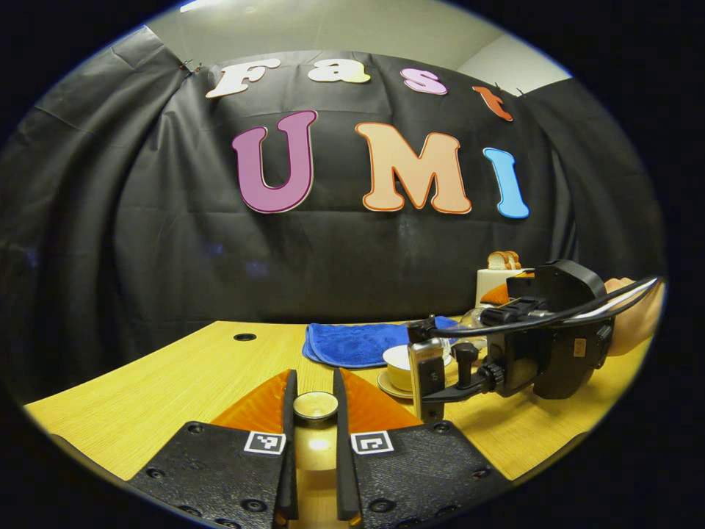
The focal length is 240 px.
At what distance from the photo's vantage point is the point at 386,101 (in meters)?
0.613

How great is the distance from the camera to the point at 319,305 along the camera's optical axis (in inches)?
24.60

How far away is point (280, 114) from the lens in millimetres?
576

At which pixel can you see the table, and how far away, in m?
(192, 381), 0.231 m

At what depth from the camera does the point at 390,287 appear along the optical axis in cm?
63.6

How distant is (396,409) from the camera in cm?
9.4

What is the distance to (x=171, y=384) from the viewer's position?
0.673 feet

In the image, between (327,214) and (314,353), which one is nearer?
(314,353)

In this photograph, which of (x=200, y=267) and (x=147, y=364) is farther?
(x=200, y=267)

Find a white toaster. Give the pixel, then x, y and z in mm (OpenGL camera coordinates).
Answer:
(495, 280), at (377, -43, -533)

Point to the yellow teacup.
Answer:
(399, 362)

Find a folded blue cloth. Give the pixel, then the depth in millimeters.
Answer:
(353,343), 394 millimeters

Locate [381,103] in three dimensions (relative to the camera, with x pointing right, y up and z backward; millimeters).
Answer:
(125, 606, -611)

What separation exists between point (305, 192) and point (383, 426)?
54.5 centimetres

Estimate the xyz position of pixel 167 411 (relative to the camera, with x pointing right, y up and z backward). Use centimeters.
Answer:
(-19.3, -18.7, -14.6)

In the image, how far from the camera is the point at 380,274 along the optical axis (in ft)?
2.061

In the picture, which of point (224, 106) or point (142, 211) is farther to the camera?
point (224, 106)

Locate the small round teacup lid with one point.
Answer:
[315,405]

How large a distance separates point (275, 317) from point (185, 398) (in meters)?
0.429

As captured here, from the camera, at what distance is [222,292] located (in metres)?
0.582

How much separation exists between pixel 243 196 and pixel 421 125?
0.621 m

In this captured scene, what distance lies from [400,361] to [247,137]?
28.49 inches
